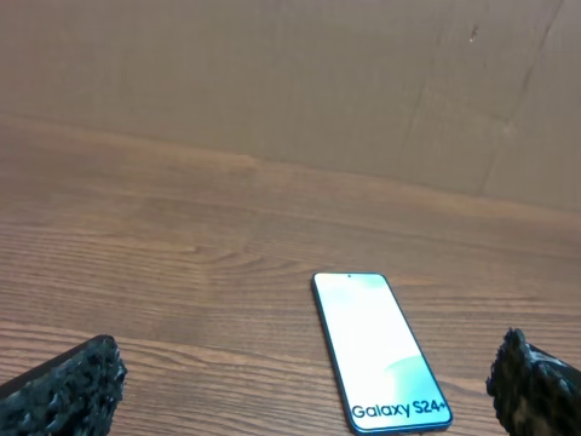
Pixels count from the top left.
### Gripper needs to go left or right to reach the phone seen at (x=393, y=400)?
Right.

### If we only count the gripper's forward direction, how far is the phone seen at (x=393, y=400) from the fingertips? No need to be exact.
0.12 m.

